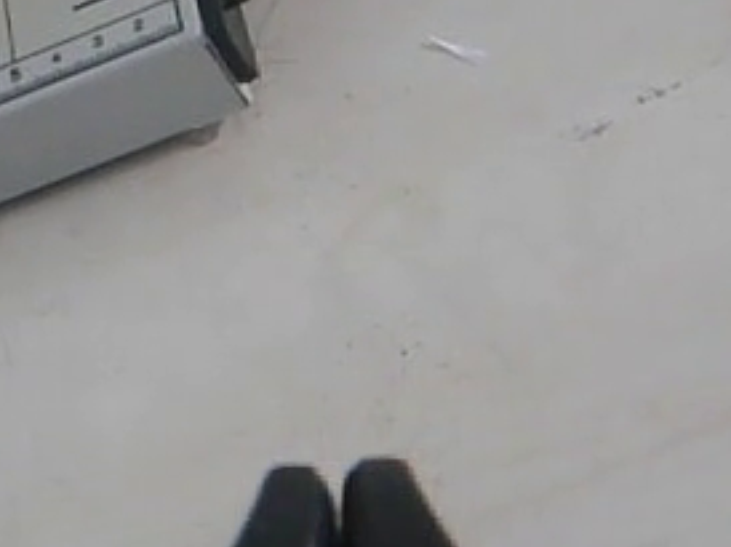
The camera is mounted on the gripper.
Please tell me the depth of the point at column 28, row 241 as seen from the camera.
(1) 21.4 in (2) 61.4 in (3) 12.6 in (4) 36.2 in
3
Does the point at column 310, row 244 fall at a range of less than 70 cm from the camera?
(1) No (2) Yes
2
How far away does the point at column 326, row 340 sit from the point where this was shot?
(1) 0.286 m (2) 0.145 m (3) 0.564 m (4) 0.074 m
1
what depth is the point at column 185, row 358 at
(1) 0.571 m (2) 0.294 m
2
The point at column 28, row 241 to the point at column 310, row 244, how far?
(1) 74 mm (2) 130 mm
1
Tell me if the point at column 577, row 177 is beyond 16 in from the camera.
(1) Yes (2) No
2
